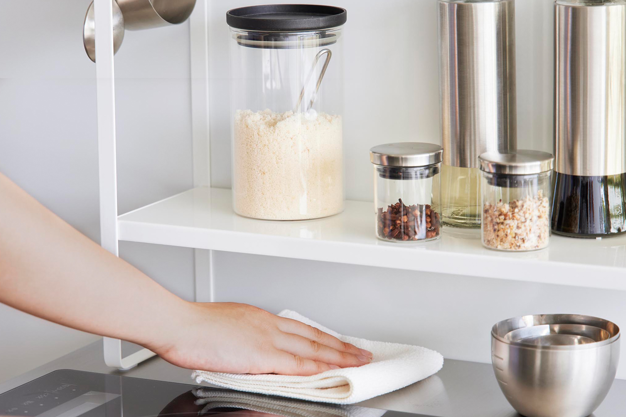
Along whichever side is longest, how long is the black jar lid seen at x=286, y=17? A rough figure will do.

10 cm

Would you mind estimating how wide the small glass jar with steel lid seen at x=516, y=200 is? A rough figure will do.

5 cm

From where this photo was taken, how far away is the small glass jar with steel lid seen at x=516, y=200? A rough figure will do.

84 cm

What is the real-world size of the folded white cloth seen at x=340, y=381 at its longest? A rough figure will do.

21 cm

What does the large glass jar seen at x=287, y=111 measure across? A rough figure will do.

10 cm

